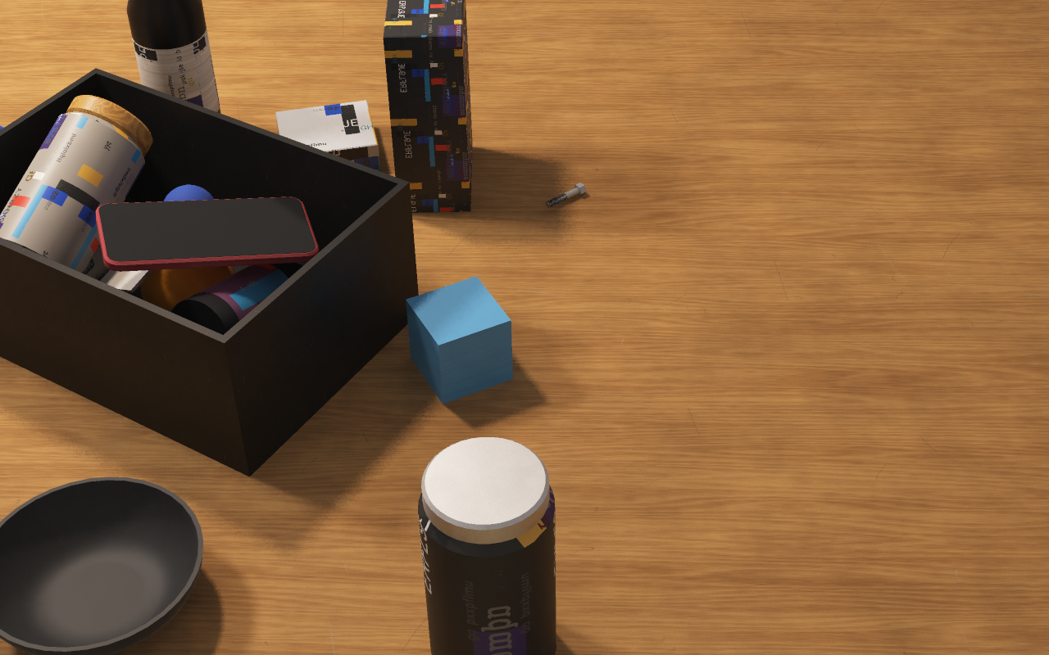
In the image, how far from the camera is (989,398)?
1115 millimetres

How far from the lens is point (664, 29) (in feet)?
4.935

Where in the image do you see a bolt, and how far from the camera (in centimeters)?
(567, 195), 129.5 centimeters

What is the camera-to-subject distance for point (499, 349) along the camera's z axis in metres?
1.114

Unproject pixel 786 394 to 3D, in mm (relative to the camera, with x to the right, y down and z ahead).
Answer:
(185, 47, 1122)

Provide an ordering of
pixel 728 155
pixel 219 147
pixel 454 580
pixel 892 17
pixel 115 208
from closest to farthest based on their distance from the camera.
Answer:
1. pixel 454 580
2. pixel 115 208
3. pixel 219 147
4. pixel 728 155
5. pixel 892 17

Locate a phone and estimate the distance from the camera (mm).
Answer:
[204,233], 1103 mm

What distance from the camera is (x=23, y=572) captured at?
0.994 metres

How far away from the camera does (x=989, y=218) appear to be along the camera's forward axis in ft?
4.174

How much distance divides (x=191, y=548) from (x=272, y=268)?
23.1 cm

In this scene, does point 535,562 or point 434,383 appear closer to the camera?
point 535,562

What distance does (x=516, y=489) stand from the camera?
0.854 m

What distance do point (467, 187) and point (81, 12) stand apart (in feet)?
1.680

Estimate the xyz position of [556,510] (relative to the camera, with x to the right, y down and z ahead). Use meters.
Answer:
(0.021, 0.120, 1.042)

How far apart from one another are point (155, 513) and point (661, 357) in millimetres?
375

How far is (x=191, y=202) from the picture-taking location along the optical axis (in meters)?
1.129

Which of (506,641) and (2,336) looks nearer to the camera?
(506,641)

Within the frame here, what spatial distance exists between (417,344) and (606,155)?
0.305m

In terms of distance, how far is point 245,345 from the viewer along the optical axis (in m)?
1.013
